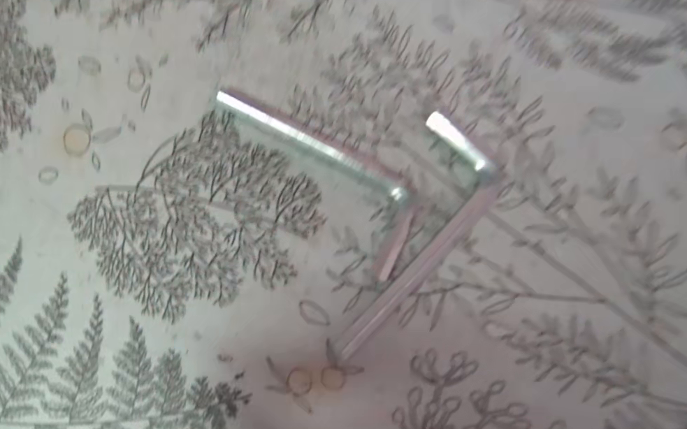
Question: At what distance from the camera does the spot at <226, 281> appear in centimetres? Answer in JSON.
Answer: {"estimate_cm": 13.0}

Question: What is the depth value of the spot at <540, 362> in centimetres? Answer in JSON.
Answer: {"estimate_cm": 13.4}

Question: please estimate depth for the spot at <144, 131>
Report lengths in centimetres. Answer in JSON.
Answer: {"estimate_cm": 13.4}

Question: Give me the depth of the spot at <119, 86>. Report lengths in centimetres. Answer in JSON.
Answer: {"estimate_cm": 13.6}

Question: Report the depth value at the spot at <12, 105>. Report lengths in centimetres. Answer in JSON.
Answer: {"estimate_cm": 13.3}

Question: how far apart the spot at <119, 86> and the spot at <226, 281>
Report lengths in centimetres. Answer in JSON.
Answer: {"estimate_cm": 6.6}

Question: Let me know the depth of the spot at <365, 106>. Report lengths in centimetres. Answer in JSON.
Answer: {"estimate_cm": 14.0}

